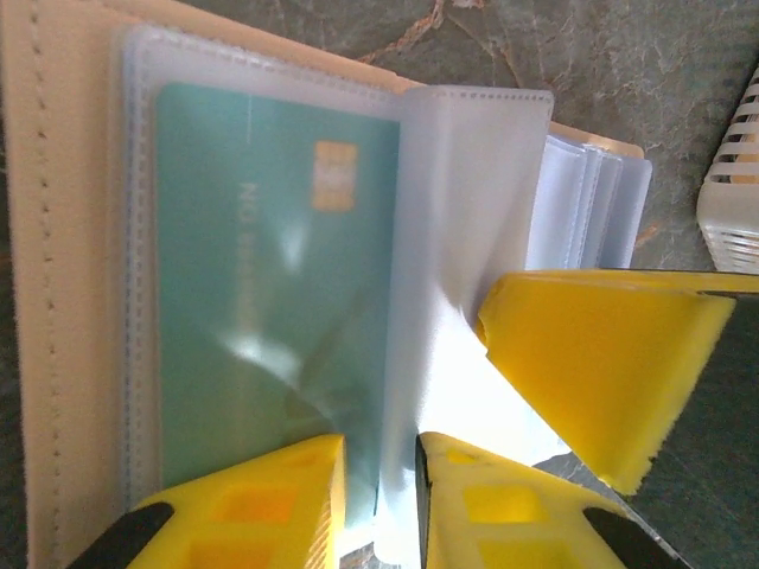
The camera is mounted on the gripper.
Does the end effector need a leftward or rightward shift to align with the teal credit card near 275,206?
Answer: Looks like left.
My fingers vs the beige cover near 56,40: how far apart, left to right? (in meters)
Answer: It's 0.040 m to the left.
